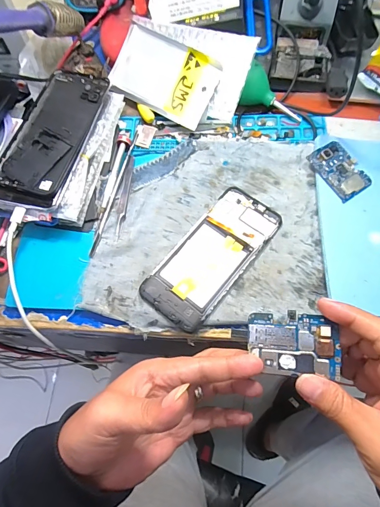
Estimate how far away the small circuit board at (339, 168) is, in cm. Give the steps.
Endpoints: (318, 148), (358, 194)
Physical span ≈ 6.8 cm
Apparent span = √((358 - 318)² + (194 - 148)²) = 61 px
Focal length ≈ 330 px
Depth = focal length · physical span / apparent span = 330 · 6.8 / 61 = 36.8 cm
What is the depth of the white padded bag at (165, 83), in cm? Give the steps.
Endpoints: (118, 54), (210, 99)
Physical span ≈ 12.4 cm
Apparent span = √((210 - 118)² + (99 - 54)²) = 102 px
Depth = focal length · physical span / apparent span = 330 · 12.4 / 102 = 40.1 cm
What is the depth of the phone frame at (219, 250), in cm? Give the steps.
Endpoints: (261, 202), (162, 314)
Physical span ≈ 15.6 cm
Apparent span = √((261 - 162)² + (314 - 202)²) = 149 px
Depth = focal length · physical span / apparent span = 330 · 15.6 / 149 = 34.6 cm
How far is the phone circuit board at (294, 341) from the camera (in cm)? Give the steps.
Endpoints: (247, 339), (341, 351)
Physical span ≈ 7.1 cm
Apparent span = √((341 - 247)² + (351 - 339)²) = 95 px
Depth = focal length · physical span / apparent span = 330 · 7.1 / 95 = 24.7 cm
